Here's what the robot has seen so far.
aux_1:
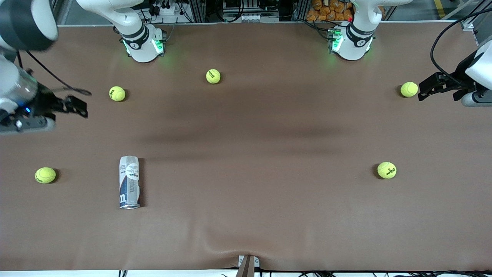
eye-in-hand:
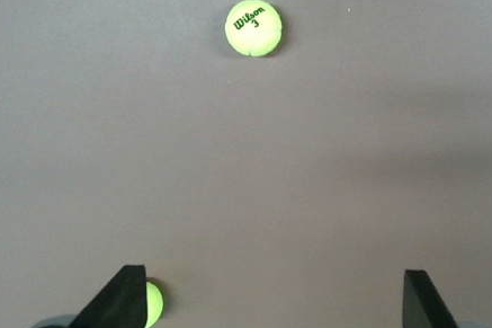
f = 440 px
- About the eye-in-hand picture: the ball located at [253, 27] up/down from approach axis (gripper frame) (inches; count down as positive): -5.9
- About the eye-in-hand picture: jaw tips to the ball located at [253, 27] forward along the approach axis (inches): 14.1
